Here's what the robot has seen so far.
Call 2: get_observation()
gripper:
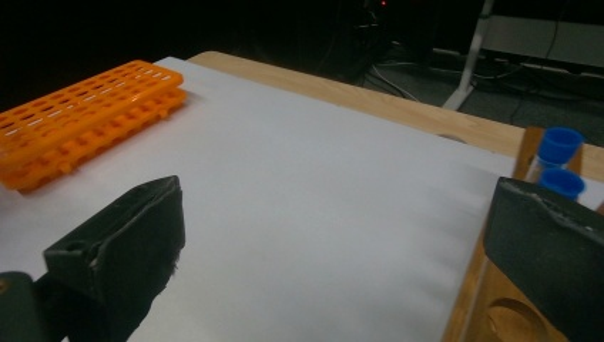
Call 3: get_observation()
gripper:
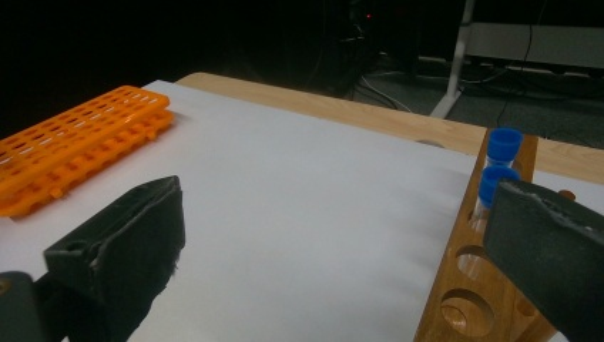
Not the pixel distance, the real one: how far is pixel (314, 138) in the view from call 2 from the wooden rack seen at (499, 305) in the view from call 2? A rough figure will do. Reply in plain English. That's roughly 27 centimetres.
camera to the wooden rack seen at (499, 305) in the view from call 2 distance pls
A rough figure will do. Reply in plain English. Depth: 14 centimetres.
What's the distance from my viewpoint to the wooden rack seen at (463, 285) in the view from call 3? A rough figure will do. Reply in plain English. Its depth is about 15 centimetres.
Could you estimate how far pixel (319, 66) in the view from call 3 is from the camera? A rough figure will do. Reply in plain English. Somewhere near 159 centimetres.
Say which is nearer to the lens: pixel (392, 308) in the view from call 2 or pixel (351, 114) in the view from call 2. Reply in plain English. That would be pixel (392, 308) in the view from call 2.
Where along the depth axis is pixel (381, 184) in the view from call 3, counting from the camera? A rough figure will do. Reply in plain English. Roughly 33 centimetres.
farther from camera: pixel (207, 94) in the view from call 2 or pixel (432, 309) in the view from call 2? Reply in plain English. Pixel (207, 94) in the view from call 2, it's more distant.
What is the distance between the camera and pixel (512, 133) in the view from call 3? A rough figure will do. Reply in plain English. Its depth is about 18 centimetres.
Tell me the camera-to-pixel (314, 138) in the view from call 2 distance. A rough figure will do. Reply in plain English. Roughly 38 centimetres.
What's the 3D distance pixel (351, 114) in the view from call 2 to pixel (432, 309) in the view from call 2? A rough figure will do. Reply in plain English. 27 centimetres
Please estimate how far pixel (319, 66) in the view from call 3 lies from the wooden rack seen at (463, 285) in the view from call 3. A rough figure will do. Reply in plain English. Roughly 156 centimetres.
